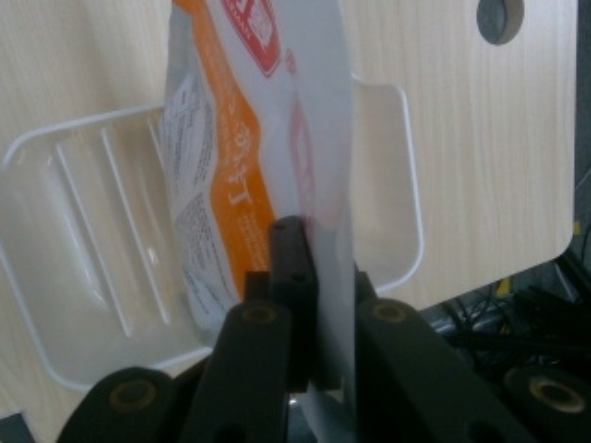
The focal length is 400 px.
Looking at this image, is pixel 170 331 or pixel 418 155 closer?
pixel 170 331

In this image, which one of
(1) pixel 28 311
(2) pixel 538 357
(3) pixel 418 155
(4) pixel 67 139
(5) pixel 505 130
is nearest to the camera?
(1) pixel 28 311

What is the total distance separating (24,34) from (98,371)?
21.6cm

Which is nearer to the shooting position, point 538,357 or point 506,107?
point 506,107

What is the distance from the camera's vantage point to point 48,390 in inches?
11.53

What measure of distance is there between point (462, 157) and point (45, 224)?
353mm

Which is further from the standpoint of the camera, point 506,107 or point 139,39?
point 506,107

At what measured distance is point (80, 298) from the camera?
11.30 inches

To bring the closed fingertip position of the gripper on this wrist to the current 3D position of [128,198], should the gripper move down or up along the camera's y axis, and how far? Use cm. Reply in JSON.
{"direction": "up", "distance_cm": 2.3}

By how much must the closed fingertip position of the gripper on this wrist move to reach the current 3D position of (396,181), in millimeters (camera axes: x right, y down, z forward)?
(65, -32, 153)

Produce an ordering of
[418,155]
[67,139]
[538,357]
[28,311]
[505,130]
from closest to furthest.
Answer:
[28,311] → [67,139] → [418,155] → [505,130] → [538,357]

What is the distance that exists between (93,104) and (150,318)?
0.164 meters

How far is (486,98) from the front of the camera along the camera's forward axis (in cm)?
37.6

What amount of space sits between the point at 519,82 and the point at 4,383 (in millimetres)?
501

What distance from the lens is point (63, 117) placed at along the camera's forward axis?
25.7 cm

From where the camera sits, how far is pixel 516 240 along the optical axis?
0.431 m

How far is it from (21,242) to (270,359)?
0.277 metres

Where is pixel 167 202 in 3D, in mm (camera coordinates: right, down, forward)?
(-97, -15, 294)

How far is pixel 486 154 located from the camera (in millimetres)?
391

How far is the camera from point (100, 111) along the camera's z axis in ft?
0.866

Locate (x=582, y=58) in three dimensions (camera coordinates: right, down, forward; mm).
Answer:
(791, -453, 1171)

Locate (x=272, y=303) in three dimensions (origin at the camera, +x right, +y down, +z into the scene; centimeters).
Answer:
(-0.5, 1.6, 7.7)

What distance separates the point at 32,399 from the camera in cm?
29.1

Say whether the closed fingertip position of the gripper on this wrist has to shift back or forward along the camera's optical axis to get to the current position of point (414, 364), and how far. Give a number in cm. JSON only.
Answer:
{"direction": "back", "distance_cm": 5.2}

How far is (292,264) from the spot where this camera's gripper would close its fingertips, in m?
0.025

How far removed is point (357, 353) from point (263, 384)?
22mm

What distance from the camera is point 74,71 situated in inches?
9.98
